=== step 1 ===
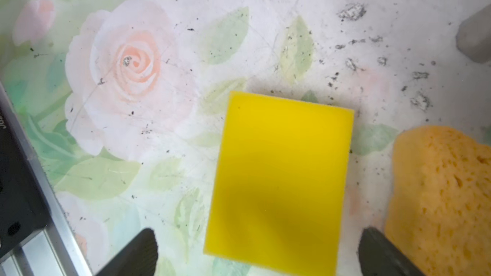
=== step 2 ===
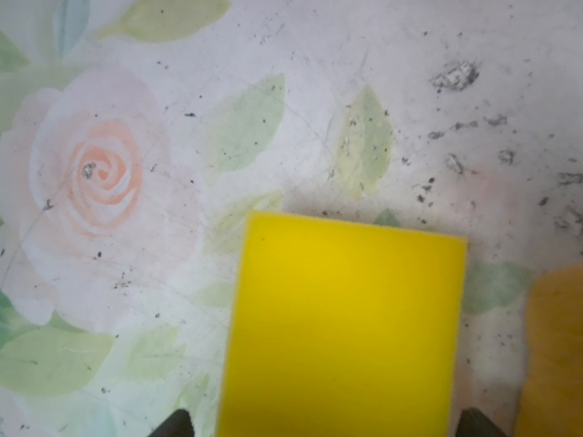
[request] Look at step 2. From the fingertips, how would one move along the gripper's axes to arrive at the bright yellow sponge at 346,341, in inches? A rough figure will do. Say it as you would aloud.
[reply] Zero inches to the right, one inch up, zero inches forward.
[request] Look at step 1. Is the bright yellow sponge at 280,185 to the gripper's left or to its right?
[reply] Right.
